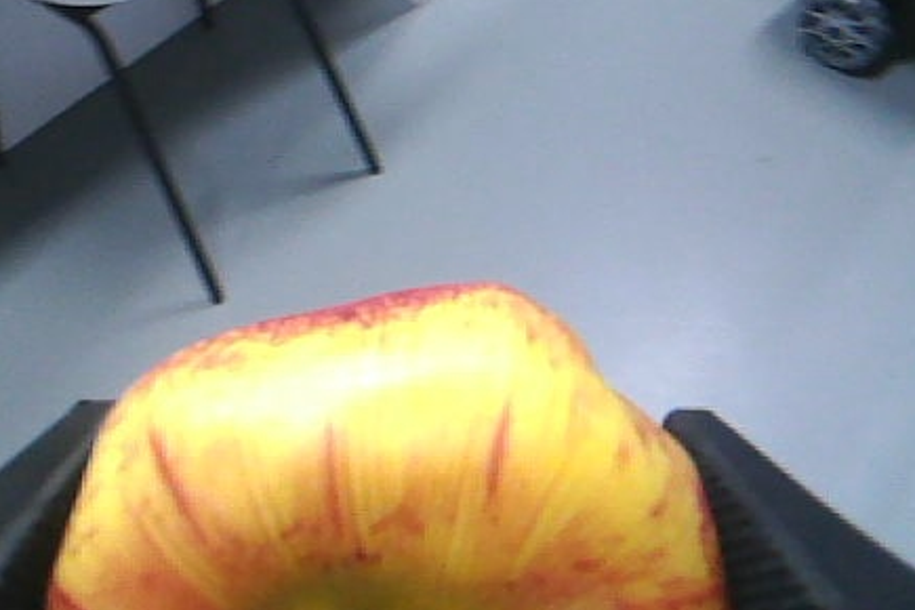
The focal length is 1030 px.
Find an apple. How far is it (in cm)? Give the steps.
Position in the image: (375, 529)
Endpoints: (70, 521), (709, 521)
Span in the image = 709 - 70 = 639 px
True span: about 5.9 cm
Distance = focal length * true span / span in the image = 1030 * 5.9 / 639 = 9.5 cm
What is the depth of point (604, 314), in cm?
152.2
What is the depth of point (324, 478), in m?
0.090
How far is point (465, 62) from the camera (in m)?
1.890
